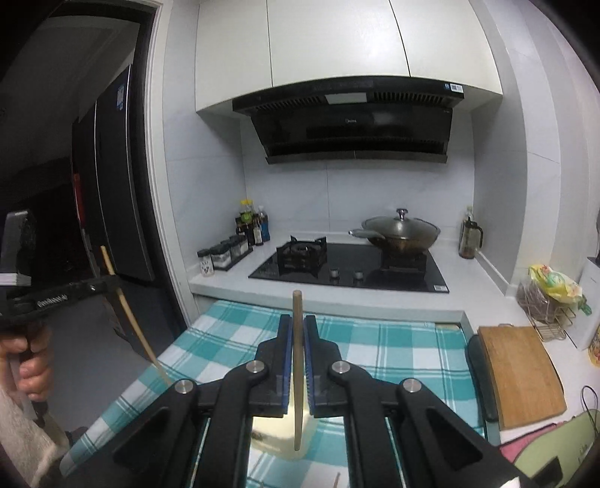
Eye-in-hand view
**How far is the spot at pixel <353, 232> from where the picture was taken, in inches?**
The spot at pixel <353, 232> sits about 24.4 in away.

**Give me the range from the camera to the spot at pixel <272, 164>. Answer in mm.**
About 1185 mm from the camera.

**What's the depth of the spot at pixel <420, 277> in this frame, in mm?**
The camera is 767 mm from the spot at pixel <420, 277>.

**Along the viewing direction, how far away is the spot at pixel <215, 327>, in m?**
That's 0.704 m.

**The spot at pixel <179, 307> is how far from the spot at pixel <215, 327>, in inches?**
Around 11.5 in, point to point.

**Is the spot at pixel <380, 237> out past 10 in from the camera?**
Yes.

